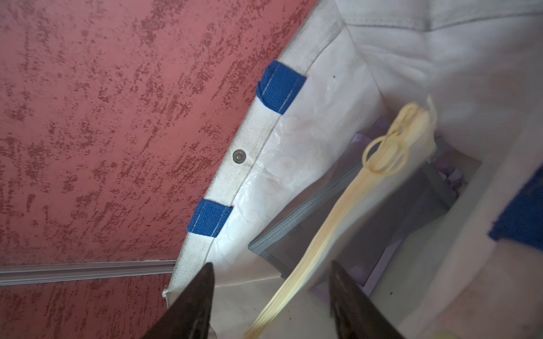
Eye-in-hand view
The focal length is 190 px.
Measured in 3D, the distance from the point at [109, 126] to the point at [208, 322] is 263 mm.
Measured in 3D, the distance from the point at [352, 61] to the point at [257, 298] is 268 mm.
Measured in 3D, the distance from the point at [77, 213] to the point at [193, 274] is 338 mm.
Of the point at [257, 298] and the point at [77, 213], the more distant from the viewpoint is the point at [77, 213].
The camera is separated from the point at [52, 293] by 522 mm.
